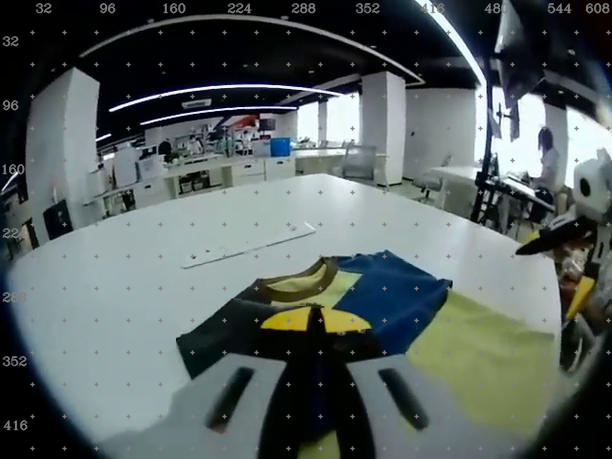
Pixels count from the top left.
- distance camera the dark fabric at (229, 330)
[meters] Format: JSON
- {"answer_m": 0.199}
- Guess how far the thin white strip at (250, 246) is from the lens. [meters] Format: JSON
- {"answer_m": 0.394}
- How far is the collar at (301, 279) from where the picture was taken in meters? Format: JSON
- {"answer_m": 0.291}
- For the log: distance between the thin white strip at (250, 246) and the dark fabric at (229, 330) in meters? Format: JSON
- {"answer_m": 0.214}
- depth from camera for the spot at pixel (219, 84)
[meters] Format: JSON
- {"answer_m": 3.365}
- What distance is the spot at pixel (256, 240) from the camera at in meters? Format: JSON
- {"answer_m": 0.416}
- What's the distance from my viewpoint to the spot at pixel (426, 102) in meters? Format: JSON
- {"answer_m": 3.492}
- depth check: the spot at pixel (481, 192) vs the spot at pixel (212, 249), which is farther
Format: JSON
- {"answer": "spot at pixel (481, 192)"}
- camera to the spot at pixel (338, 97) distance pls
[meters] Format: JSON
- {"answer_m": 4.925}
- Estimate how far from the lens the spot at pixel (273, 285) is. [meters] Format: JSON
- {"answer_m": 0.277}
